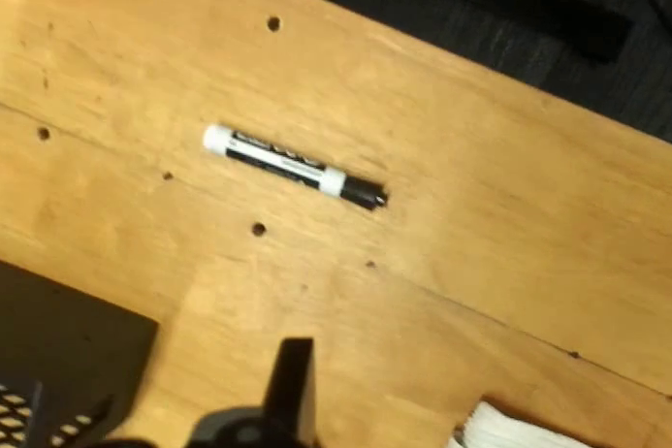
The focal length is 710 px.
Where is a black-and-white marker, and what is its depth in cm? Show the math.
Pixel: (226, 142)
Opposite edges: (205, 134), (386, 201)
Size in pixels = √((386 - 205)² + (201 - 134)²) = 193 px
Real size ≈ 12.1 cm
Distance from the camera = focal length · real size / size in pixels = 710 · 12.1 / 193 = 44.5 cm
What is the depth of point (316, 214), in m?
0.463
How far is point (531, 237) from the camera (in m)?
0.450
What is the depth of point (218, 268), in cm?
47.7
